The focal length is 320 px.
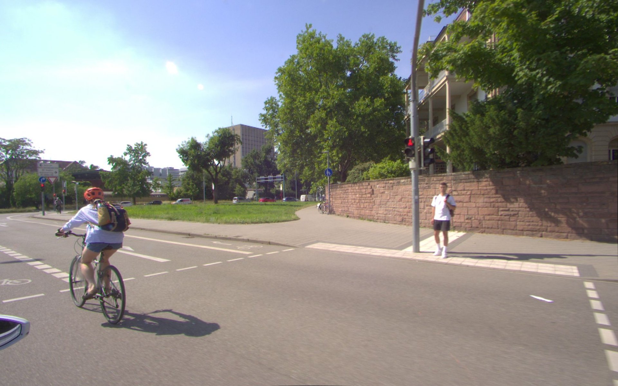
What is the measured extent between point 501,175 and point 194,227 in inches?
554

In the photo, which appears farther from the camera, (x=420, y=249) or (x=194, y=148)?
(x=194, y=148)

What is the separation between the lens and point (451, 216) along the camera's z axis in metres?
8.26

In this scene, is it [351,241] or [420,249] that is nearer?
[420,249]

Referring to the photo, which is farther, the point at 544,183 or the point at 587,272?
the point at 544,183

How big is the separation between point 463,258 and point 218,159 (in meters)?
40.7

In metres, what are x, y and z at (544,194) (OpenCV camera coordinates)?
(7.85, -0.15, 10.55)

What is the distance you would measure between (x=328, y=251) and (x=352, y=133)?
2125 centimetres

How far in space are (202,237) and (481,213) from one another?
11374 mm

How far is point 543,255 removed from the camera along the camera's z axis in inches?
325

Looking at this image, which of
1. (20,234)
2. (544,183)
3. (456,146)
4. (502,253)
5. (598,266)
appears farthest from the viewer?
(20,234)

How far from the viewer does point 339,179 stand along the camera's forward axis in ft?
145

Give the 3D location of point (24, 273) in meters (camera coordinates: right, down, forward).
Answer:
(-5.93, 1.51, 6.59)

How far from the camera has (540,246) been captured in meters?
9.35

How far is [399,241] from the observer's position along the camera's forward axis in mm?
11054

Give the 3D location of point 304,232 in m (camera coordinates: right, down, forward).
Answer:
(-0.19, 1.38, 13.48)

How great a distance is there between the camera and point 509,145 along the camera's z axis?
10.8 metres

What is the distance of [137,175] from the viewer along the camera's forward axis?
76.9 m

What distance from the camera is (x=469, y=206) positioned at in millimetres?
12533

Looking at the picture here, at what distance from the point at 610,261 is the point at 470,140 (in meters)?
5.20

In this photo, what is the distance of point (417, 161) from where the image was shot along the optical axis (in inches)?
352

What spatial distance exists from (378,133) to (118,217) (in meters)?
28.4

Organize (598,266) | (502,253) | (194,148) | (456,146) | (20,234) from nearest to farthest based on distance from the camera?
(598,266) → (502,253) → (456,146) → (20,234) → (194,148)
